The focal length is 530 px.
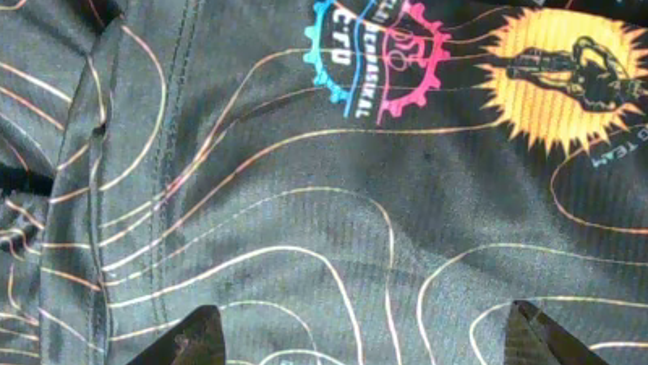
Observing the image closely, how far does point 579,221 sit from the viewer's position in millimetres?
124

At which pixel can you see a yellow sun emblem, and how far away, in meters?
[561,67], 0.119 meters

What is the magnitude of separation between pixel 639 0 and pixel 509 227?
0.070 meters

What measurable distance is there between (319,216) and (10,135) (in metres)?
0.112

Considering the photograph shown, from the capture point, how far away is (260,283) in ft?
0.531

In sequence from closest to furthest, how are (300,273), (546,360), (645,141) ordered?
(546,360) < (645,141) < (300,273)

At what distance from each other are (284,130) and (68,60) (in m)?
0.071

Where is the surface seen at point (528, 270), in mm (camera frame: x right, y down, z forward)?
(52, 22, 131)

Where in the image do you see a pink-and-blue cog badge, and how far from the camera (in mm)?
[379, 46], 138 mm

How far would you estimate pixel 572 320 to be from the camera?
0.131m

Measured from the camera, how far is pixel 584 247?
0.125 meters

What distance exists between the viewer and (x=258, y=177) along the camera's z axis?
5.80 inches

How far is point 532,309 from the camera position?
8.8 centimetres

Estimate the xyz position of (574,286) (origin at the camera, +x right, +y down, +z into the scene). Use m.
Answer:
(0.062, 0.026, 0.128)

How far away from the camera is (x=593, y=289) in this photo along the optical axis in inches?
4.98

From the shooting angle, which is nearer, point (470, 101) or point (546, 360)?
point (546, 360)

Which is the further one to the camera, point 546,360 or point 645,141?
point 645,141

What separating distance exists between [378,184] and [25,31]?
0.114 meters

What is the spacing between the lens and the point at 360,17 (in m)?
0.140
